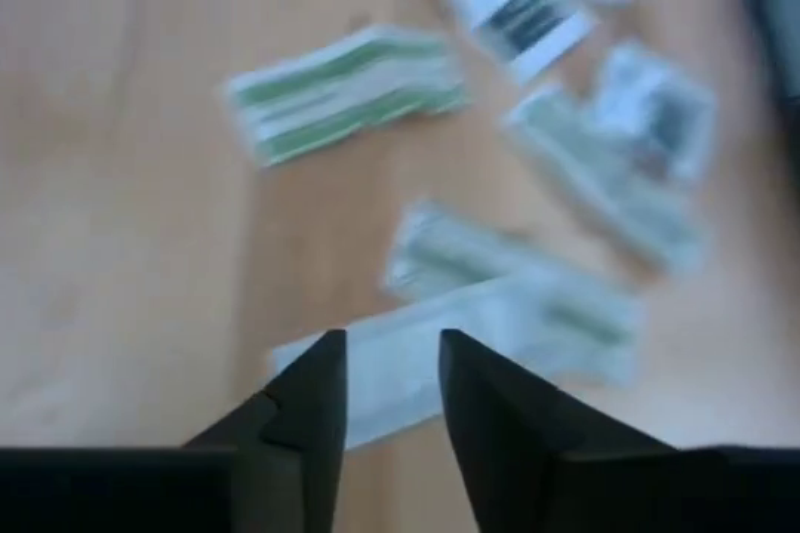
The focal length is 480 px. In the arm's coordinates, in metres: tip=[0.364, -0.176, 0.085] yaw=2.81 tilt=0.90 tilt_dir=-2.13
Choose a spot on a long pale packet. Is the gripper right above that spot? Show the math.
Long pale packet: pixel (397, 367)
Spot straight below the gripper: (355, 394)
Gap right in the image ≈ 0.012 m
Gap up in the image ≈ 0.008 m
Image right, in the arm's axes = (cos(yaw), sin(yaw)) = (cos(2.81), sin(2.81)) = (-0.946, 0.326)
Image up, in the arm's axes = (-sin(yaw), cos(yaw)) = (-0.326, -0.946)
Move = gap right * image right + gap up * image up = 0.012 * (-0.946, 0.326) + 0.008 * (-0.326, -0.946) = (-0.014, -0.004) m
Goal = tip + move = (0.364, -0.176) + (-0.014, -0.004) = (0.350, -0.180) m
Length of the move = sqrt((-0.014)^2 + (-0.004)^2) = 0.015 m
Lined up (within 0.02 m)? 0.015 < 0.02, so yes
